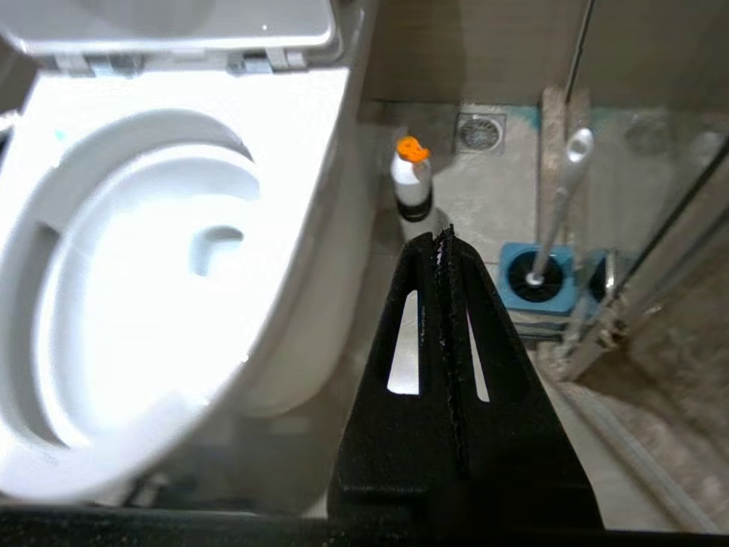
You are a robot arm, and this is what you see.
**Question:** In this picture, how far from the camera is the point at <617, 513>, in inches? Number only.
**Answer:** 25.2

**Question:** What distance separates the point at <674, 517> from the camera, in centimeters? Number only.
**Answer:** 60.4

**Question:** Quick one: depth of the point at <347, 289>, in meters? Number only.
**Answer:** 0.771

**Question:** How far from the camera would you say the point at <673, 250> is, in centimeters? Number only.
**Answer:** 32.2

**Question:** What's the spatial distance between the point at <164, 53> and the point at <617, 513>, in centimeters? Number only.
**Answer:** 80.8

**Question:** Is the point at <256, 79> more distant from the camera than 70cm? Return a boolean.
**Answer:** false

